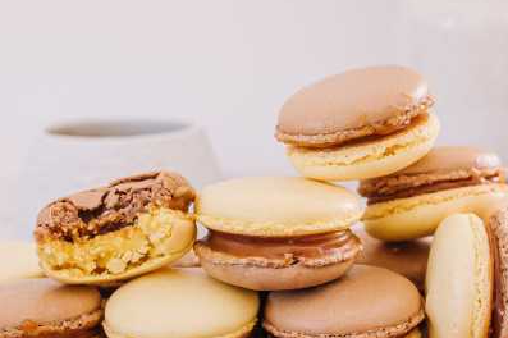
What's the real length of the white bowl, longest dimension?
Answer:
About 7.0 centimeters, I think.
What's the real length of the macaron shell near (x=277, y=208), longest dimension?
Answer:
About 4.8 centimeters, I think.
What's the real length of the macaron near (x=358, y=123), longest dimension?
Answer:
About 4.8 centimeters, I think.
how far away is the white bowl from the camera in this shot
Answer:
The depth is 49.5 centimeters.
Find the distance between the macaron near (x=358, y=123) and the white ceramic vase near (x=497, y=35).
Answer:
My estimate is 17.8 centimeters.
